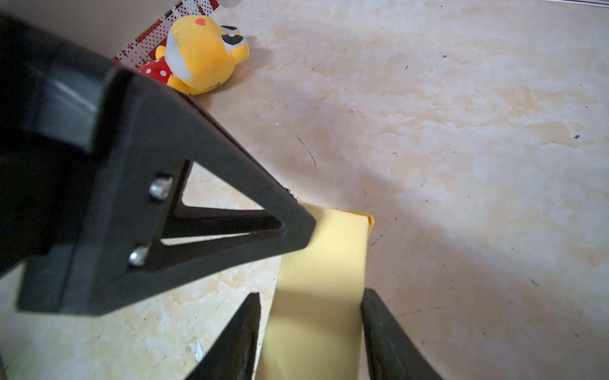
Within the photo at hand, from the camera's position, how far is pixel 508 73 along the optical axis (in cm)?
24.7

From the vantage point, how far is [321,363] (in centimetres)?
8.4

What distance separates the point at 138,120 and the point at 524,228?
26.6cm

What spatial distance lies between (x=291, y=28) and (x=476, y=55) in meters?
0.283

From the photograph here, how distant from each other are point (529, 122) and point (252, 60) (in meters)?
0.378

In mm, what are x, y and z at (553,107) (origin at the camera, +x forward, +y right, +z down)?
(219, 252, -75)

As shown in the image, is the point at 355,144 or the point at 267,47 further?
the point at 267,47

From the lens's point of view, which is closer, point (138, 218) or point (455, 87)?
point (138, 218)

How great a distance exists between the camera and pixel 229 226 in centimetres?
11.1

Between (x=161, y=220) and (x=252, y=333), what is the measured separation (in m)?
0.052

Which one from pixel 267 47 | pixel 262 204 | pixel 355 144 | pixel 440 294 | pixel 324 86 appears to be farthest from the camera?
pixel 267 47

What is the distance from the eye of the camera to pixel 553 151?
20.2 cm

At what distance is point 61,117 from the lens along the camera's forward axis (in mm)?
43

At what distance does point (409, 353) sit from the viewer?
2.48 inches

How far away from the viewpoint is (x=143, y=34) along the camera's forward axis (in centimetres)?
43.7

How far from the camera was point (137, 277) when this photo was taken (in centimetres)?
6.6

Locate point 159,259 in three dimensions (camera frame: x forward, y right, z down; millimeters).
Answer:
(73, -51, 24)
